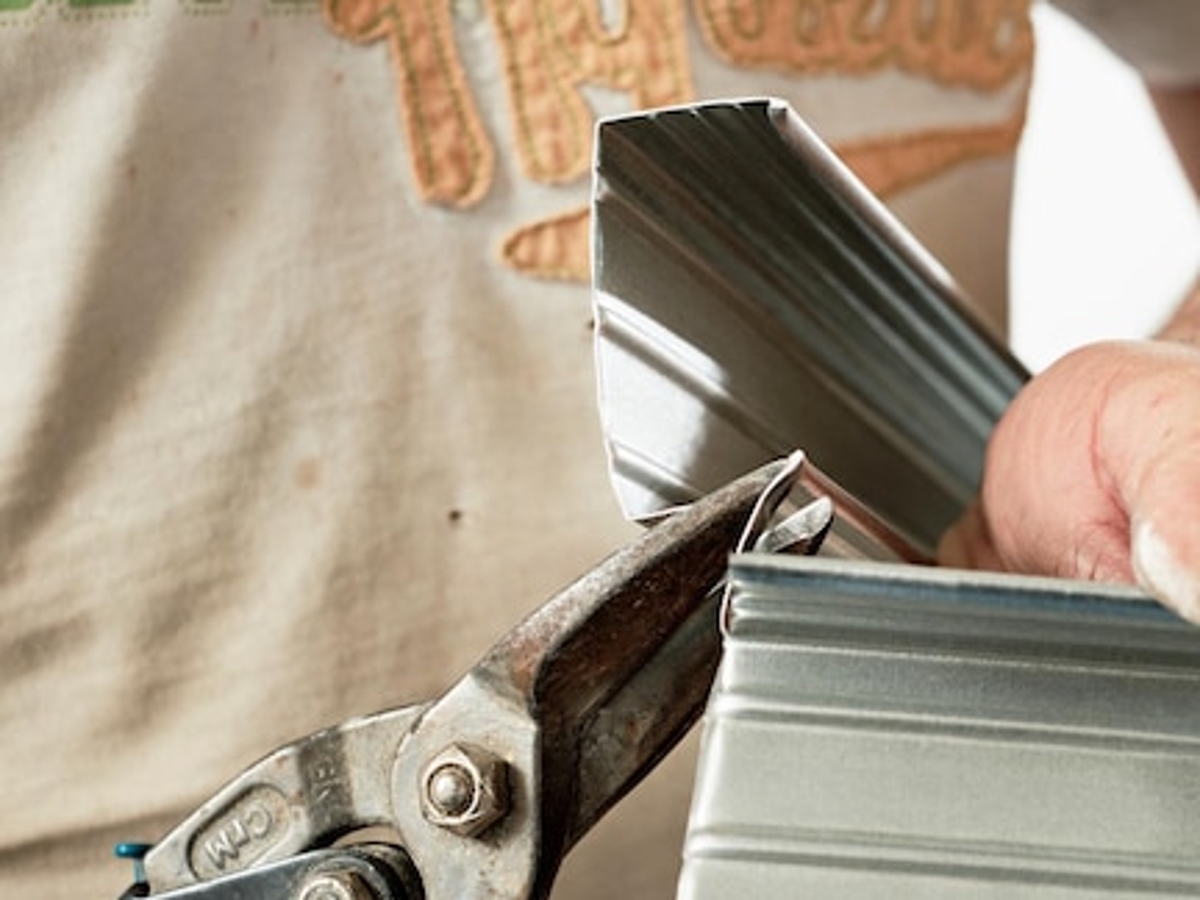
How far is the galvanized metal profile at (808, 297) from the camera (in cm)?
53.6
